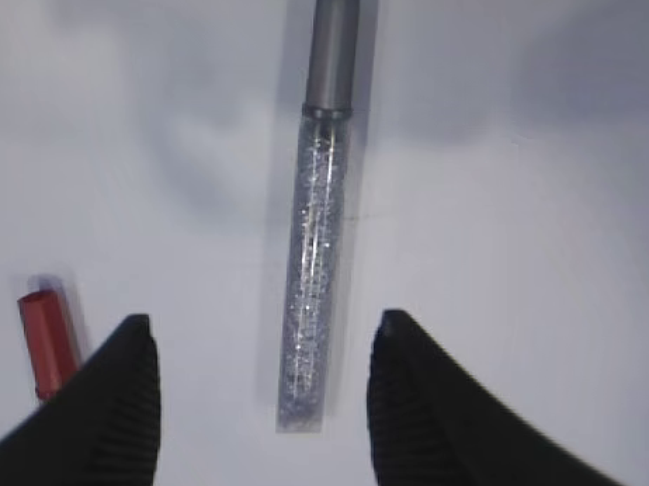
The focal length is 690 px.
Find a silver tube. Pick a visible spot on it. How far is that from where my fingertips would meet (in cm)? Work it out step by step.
Where the fingertips would meet: pixel (260, 332), depth ≈ 12.1 cm
Silver tube: pixel (322, 160), depth ≈ 18.8 cm
Forward = object depth − fingertip depth = 18.8 − 12.1 = 6.7 cm
Right of the fingertips ≈ 1.6 cm
Down from the fingertips ≈ -3.3 cm
Straight-line distance = √(forward² + right² + down²) = √(6.7² + 1.6² + (-3.3)²) = 7.6 cm
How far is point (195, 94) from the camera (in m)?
0.199
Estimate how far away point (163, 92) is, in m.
0.201
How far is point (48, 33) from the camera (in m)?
0.204
